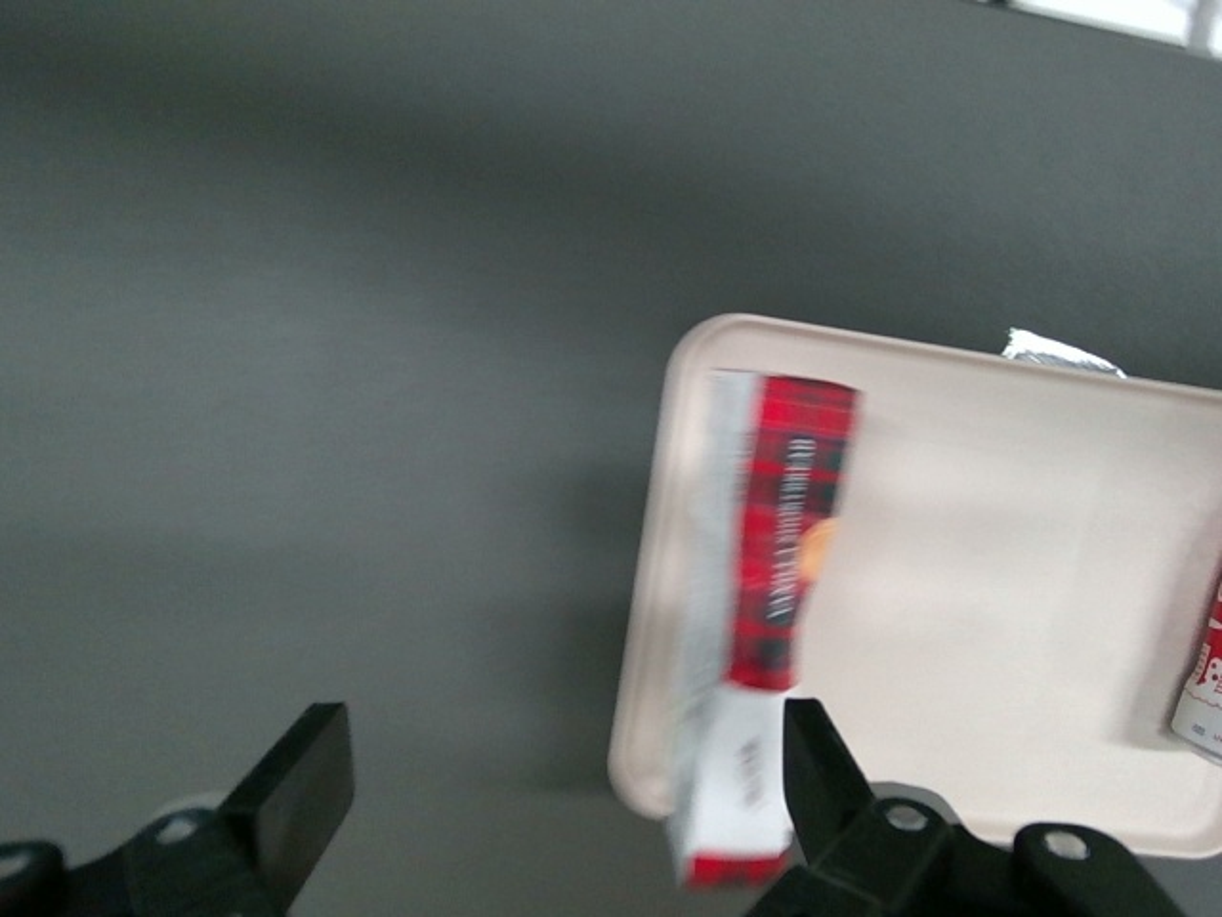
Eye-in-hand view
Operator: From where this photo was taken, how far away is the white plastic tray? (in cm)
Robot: approximately 40.5 cm
